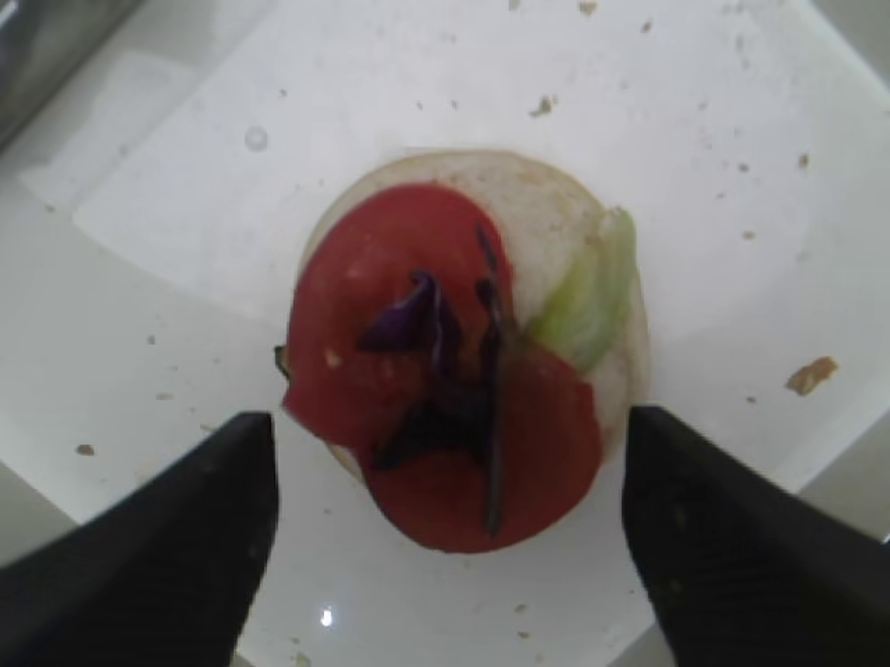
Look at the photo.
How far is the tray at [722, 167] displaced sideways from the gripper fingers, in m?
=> 0.069 m to the right
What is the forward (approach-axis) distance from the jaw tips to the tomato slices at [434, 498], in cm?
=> 3.0 cm
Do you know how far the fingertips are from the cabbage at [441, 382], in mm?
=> 35 mm
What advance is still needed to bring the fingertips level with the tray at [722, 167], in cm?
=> 7.0 cm
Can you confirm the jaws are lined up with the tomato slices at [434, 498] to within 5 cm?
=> Yes
